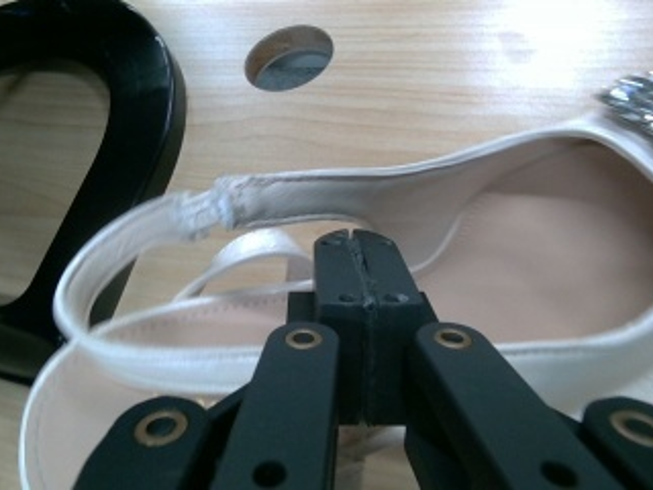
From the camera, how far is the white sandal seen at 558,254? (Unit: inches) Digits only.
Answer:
6.5
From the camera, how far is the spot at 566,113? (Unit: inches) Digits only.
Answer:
7.3
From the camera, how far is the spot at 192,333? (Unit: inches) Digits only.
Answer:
5.4
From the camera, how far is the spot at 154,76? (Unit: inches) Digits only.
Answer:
9.4
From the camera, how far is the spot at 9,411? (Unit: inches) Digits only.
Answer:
7.1
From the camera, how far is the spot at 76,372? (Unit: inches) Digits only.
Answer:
6.1
